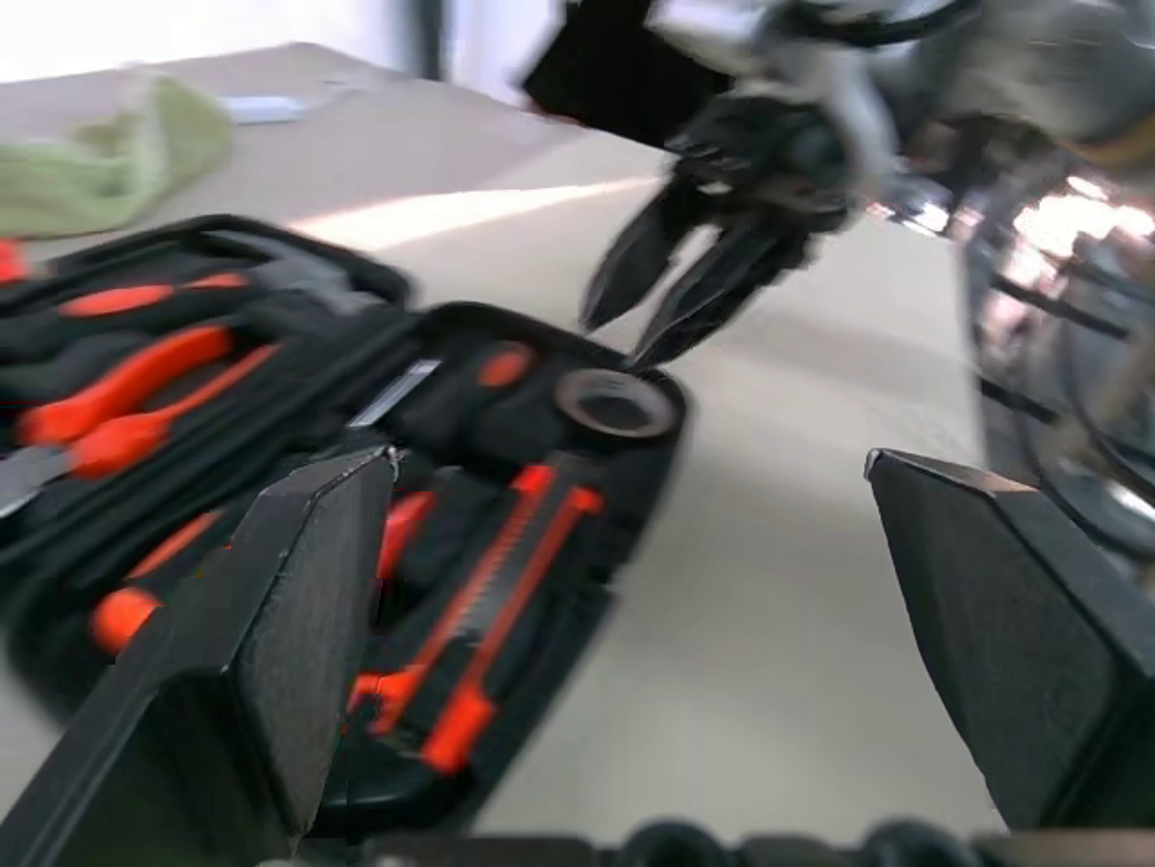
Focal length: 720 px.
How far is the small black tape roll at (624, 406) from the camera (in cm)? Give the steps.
Real size ≈ 5.0 cm
Opposite edges: (558, 388), (676, 421)
Size in the image = √((676 − 558)² + (421 − 388)²) = 123 px
Depth = focal length × real size ÷ size in the image = 720 × 5.0 ÷ 123 = 29.3 cm
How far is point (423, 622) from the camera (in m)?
0.199
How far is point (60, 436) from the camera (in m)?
0.217
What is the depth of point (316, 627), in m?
0.073
